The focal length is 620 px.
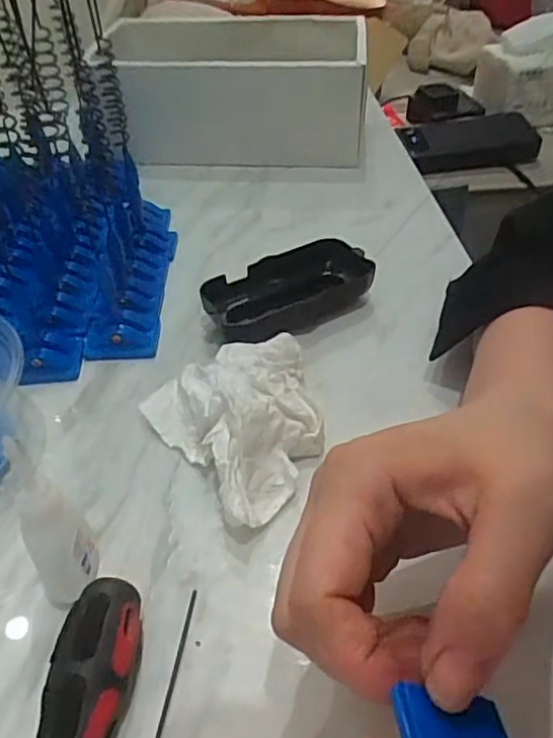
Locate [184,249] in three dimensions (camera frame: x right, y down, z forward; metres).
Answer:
(-0.068, -0.088, 0.456)

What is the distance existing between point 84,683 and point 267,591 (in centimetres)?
8.3

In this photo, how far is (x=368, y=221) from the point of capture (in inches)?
18.83

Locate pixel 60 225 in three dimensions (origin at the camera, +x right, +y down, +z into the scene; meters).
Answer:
(-0.154, -0.102, 0.439)

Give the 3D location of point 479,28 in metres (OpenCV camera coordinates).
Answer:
(0.398, -0.667, 1.211)

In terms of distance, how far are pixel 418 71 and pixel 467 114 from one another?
1.798ft

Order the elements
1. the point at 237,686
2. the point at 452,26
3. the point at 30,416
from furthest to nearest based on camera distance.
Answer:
the point at 452,26
the point at 30,416
the point at 237,686

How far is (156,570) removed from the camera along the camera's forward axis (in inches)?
10.94

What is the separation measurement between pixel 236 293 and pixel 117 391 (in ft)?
0.324

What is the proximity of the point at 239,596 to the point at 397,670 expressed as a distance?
0.358 ft

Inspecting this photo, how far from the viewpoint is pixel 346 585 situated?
0.583 feet

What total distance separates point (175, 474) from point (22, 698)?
0.115 meters

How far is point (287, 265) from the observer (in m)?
0.407

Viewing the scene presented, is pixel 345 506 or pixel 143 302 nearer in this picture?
pixel 345 506

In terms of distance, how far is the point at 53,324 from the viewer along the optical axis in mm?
387

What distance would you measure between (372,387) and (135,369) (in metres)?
0.141

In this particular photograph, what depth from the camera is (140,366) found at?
1.222ft

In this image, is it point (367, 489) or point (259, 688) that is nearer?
point (367, 489)

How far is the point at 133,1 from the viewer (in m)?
1.548

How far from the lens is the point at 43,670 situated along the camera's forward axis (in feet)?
0.819

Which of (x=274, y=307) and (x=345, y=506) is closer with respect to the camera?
(x=345, y=506)

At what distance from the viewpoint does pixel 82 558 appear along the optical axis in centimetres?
26.2

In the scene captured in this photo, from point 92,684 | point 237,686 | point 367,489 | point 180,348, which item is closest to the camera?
point 367,489
